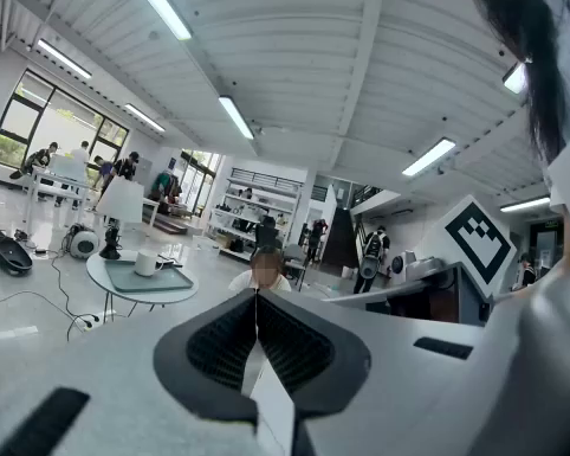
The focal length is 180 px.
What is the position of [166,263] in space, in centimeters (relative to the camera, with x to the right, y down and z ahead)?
(-57.6, 19.2, 76.6)

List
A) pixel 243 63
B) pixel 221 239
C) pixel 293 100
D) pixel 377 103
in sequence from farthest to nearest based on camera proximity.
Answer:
pixel 221 239 → pixel 293 100 → pixel 377 103 → pixel 243 63

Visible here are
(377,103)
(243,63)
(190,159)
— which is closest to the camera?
(243,63)

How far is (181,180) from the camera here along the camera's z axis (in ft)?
15.856

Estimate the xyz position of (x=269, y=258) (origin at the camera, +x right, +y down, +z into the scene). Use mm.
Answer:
(-107, 214, 1236)

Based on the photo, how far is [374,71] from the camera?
1462 millimetres

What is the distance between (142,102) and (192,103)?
3.946 feet

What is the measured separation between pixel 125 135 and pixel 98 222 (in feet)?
9.946

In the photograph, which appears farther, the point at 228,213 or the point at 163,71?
the point at 228,213

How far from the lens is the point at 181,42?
3.710 ft

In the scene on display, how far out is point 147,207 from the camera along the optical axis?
170.78 inches

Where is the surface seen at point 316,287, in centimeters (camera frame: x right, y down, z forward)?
(69.4, 129.3, 391.7)

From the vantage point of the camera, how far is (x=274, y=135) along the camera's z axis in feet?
11.395

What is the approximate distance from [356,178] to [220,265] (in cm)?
361.5

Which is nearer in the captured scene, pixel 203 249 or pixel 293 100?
pixel 293 100

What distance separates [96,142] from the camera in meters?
2.800

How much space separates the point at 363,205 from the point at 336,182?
1.238m

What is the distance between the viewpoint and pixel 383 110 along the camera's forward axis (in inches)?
80.10

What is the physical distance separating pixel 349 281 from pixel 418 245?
226.0cm

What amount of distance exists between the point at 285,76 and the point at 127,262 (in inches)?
100.05

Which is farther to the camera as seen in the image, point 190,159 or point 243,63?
point 190,159

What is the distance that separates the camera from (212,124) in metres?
3.481

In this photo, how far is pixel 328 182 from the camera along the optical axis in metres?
5.475
